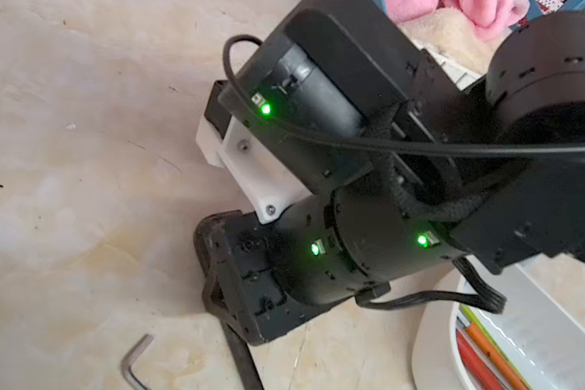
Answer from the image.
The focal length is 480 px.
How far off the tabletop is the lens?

It's 313 millimeters up.

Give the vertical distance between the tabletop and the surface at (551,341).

Its height is 36 millimeters.

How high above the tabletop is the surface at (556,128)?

It's 259 millimeters up.

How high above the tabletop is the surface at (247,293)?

It's 96 millimeters up.

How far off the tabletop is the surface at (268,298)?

Its height is 96 millimeters.

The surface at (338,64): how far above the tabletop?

It's 225 millimeters up.

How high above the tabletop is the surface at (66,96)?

It's 0 millimeters up.

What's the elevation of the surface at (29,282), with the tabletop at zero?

Its height is 0 millimeters.

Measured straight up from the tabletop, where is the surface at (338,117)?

Its height is 210 millimeters.

